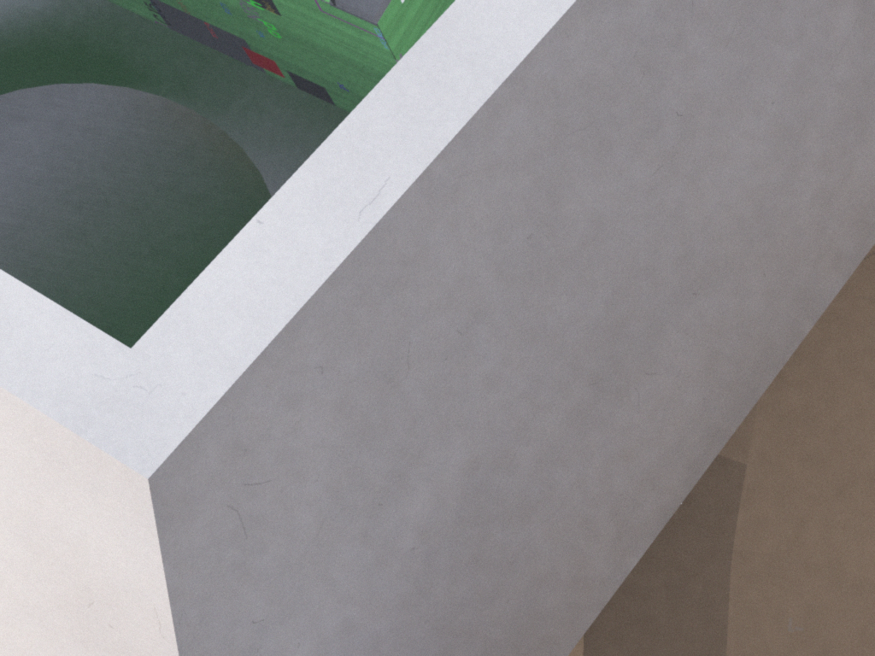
Taking depth into account, the surface at x=724, y=260 and the surface at x=115, y=32 are 198 mm apart.
The surface at x=115, y=32 is at a depth of 604 mm.
In the real scene, the surface at x=248, y=53 and the surface at x=845, y=191 are separated by 140 mm, point to point.
Measured in 3D, the distance from the surface at x=595, y=91 to the surface at x=502, y=159 is 26 mm.
From where the picture was taken, the surface at x=845, y=191 is about 530 mm away.
